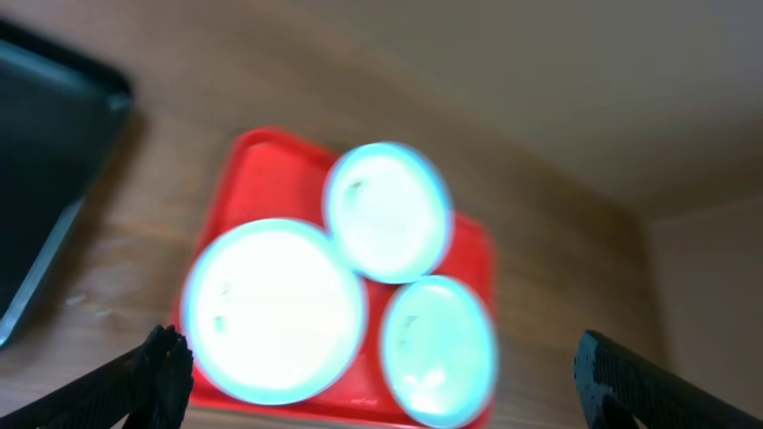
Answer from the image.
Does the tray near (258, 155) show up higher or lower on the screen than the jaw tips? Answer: Higher.
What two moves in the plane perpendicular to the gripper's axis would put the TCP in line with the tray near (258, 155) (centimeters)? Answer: 14.3cm left; 6.2cm down.
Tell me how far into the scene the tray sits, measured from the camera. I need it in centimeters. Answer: ~44.6cm.
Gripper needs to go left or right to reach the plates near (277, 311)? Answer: Left.
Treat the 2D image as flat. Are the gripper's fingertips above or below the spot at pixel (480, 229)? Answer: Below.
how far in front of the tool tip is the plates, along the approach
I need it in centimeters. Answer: ~24.5cm.
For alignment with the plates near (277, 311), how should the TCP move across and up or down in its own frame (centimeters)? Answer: 10.9cm left; 19.3cm down.
